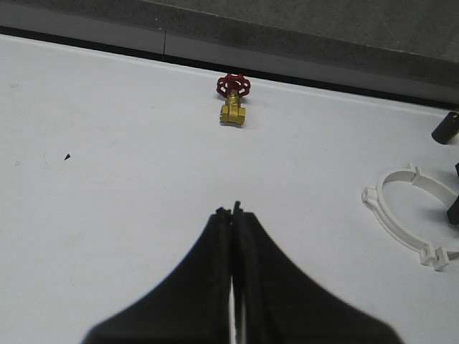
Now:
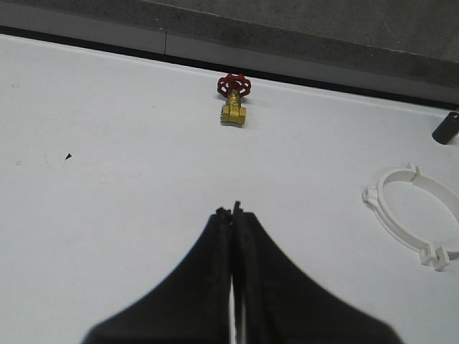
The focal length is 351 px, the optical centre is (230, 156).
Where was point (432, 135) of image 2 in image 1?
[432, 134]
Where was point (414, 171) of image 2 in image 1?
[413, 171]
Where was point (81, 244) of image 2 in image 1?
[80, 245]
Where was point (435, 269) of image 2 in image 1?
[435, 269]
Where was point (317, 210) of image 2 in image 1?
[316, 210]
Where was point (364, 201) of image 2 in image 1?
[364, 201]
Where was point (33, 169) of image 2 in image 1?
[32, 170]
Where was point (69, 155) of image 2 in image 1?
[68, 155]
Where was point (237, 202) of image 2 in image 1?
[237, 202]
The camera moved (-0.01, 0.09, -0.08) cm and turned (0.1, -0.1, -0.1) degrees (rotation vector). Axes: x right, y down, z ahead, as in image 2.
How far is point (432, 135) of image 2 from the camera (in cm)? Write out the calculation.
Match in image 1: (432, 134)
Lens distortion: small
Without the rotation = (432, 134) rotated by (-0.1, 0.1, 0.1) degrees = (433, 135)
Parallax in x = 433 - 432 = 1 px, too small to triangulate
Estimated depth ≈ 58.2 cm
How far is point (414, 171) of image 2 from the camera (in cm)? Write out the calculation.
Match in image 1: (413, 171)
Lens distortion: small
Without the rotation = (413, 171) rotated by (-0.1, 0.1, 0.1) degrees = (414, 172)
Parallax in y = 172 - 171 = 1 px, too small to triangulate
Estimated depth ≈ 49.4 cm
